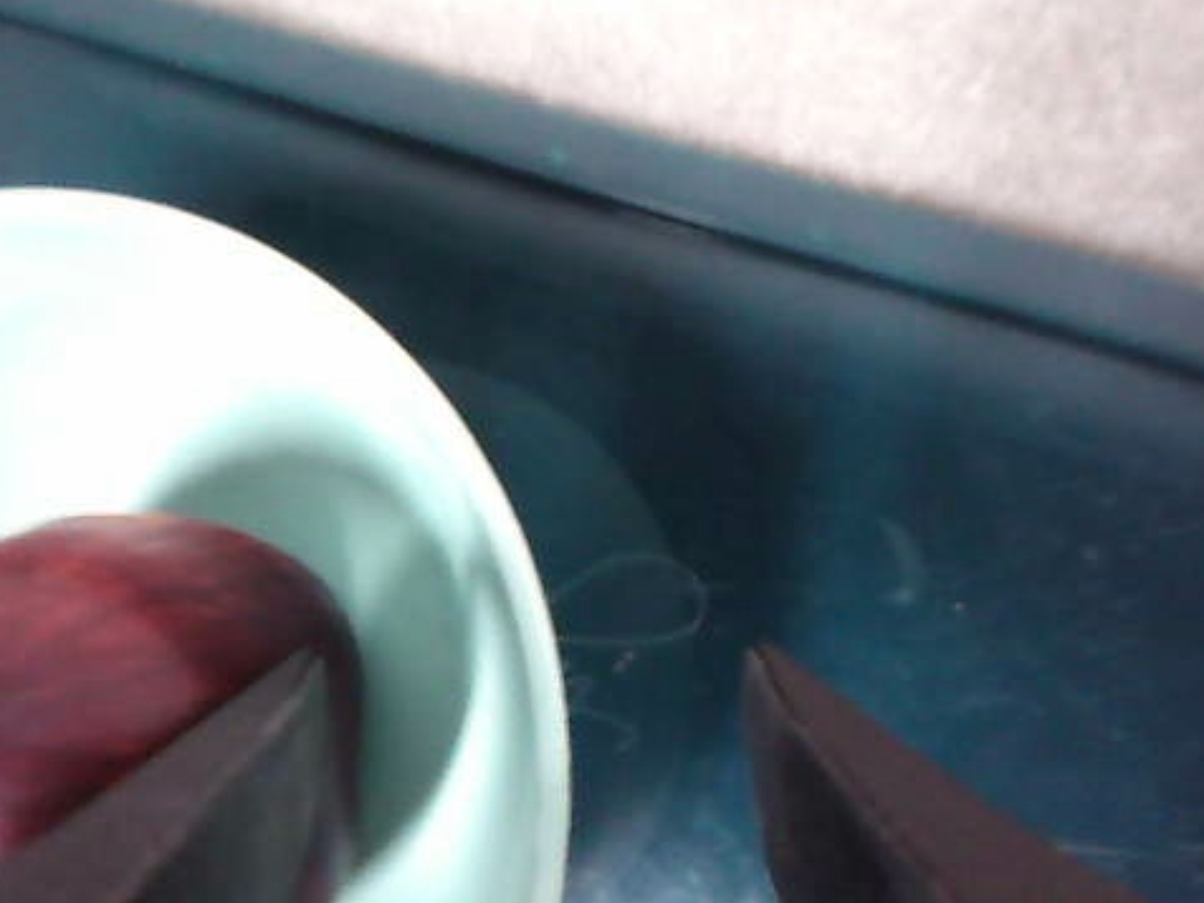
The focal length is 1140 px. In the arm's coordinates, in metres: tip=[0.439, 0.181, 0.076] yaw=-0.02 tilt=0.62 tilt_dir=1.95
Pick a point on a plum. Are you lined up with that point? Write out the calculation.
Plum: at (56, 694)
Where the gripper would land if lowered straight down: (540, 688)
Error right in the image ~ -0.043 m
Error up in the image ~ -0.001 m
Image right, in the arm's axes = (cos(yaw), sin(yaw)) = (cos(-0.02), sin(-0.02)) = (1.000, -0.020)
Image up, in the arm's axes = (-sin(yaw), cos(yaw)) = (0.020, 1.000)
Move = error right * image right + error up * image up = -0.043 * (1.000, -0.020) + (-0.001) * (0.020, 1.000) = (-0.043, 0.000) m
Target = tip + move = (0.439, 0.181) + (-0.043, 0.000) = (0.396, 0.181) m
Length of the move = sqrt((-0.043)**2 + 0.000**2) = 0.043 m
Lined up (within 0.02 m)? 0.043 >= 0.02, so no
